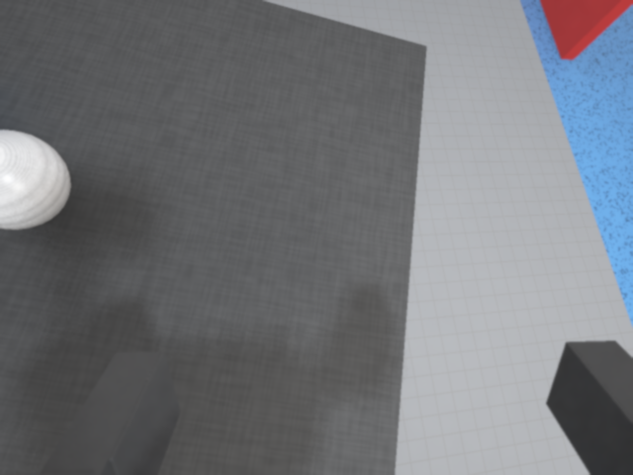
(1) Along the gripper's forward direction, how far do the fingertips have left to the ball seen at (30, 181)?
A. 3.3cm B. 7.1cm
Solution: B. 7.1cm
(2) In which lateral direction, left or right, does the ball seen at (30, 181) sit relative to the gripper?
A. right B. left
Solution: B. left
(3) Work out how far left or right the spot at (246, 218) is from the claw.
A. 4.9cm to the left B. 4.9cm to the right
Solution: A. 4.9cm to the left
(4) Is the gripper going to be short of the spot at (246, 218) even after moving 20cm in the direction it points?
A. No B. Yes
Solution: A. No
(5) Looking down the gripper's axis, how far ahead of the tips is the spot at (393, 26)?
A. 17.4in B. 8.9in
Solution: B. 8.9in
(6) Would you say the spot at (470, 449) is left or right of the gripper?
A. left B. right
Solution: B. right
